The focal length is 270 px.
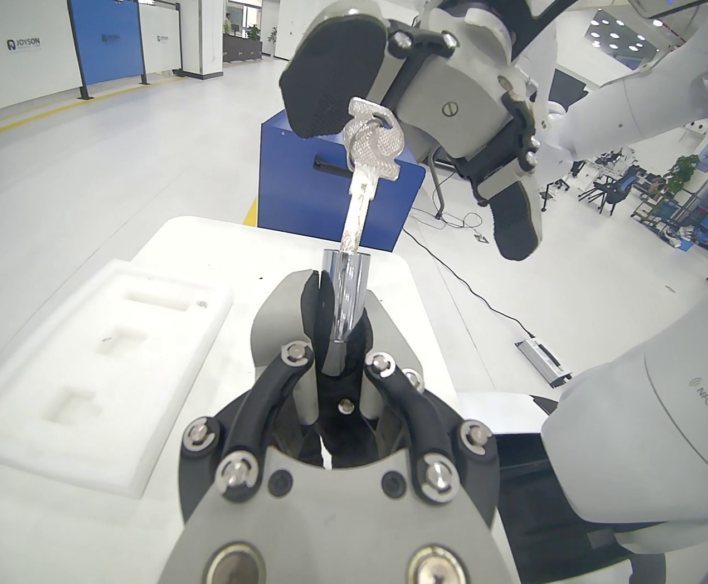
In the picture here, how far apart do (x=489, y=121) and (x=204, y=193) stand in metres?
2.151

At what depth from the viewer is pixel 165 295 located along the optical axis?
0.396m

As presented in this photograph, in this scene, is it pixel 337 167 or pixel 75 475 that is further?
pixel 337 167

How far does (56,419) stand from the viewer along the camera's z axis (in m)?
0.242

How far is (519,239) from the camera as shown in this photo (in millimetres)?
140

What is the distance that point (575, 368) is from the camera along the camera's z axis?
158.3 centimetres

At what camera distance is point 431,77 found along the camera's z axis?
136 millimetres

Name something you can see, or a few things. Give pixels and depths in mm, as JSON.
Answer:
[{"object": "key", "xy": [373, 147], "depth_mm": 107}, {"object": "lock", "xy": [345, 298], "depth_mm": 101}]

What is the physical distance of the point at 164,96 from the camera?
11.405ft

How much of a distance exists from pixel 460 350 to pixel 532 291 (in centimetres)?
112.5

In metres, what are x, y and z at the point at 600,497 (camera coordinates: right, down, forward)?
(0.304, 0.252, 0.305)

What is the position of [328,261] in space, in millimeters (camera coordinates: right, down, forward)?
(-10, -12, 104)

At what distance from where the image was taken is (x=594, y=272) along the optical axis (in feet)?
9.054

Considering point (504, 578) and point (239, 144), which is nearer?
point (504, 578)

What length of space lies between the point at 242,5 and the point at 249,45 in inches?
28.83

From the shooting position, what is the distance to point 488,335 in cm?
157.2

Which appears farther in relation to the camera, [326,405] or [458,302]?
[458,302]

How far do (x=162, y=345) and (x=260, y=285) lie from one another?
0.683 ft
